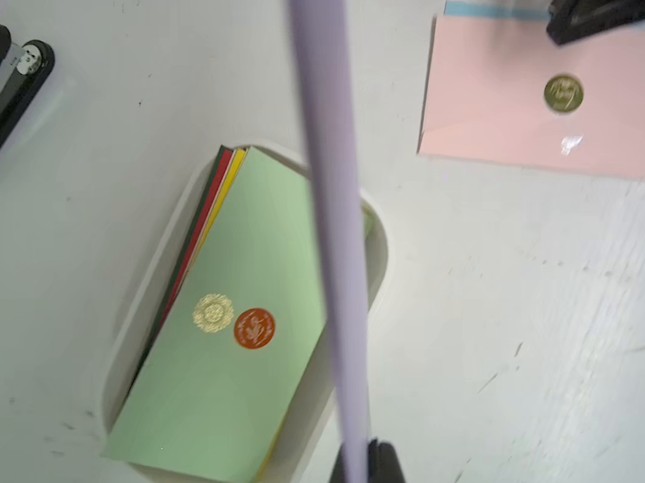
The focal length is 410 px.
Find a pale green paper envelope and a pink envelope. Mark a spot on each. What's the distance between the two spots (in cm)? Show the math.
Pale green paper envelope: at (211, 391), depth ≈ 28.6 cm
Pink envelope: at (642, 130), depth ≈ 31.6 cm
Offset across the image ≈ 36.6 cm
Depth offset = 31.6 − 28.6 = 3.0 cm
Distance = √(offset across the image² + depth offset²) = √(36.6² + 3.0²) = 36.7 cm
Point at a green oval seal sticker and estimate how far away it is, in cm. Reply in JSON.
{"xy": [561, 92], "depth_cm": 32.7}
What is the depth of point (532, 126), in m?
0.328
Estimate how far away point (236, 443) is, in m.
0.297
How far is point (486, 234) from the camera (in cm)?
32.9
